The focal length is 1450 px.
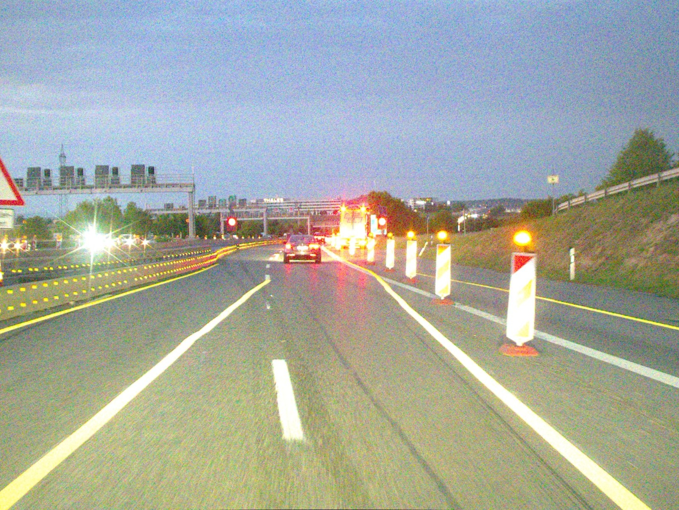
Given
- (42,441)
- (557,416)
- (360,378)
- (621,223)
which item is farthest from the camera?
(621,223)

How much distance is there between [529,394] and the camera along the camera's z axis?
13428 millimetres

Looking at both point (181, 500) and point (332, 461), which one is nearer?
point (181, 500)

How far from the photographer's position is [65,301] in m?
28.0

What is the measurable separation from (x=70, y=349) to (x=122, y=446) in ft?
26.9

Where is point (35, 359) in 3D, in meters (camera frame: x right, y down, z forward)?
(-3.51, 1.20, 16.72)

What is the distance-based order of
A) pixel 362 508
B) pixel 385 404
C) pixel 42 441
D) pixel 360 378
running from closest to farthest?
1. pixel 362 508
2. pixel 42 441
3. pixel 385 404
4. pixel 360 378

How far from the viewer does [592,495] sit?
8.47 meters

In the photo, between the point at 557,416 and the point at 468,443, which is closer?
the point at 468,443

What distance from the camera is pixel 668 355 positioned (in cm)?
1792

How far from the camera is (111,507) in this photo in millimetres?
7938

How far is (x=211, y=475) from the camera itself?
8915mm

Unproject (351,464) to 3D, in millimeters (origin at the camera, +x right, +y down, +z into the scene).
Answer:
(75, 1349, 9432)

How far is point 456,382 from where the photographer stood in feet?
48.0

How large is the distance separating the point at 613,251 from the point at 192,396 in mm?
41256

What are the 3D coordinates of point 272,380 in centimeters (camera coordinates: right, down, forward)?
(-67, 125, 1461)

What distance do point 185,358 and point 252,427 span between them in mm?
5930

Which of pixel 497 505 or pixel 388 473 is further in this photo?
pixel 388 473

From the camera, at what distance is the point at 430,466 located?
9358 mm

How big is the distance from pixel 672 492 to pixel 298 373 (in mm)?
7270

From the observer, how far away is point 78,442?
403 inches

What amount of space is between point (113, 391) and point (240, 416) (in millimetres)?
2126

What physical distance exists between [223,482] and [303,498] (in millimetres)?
778
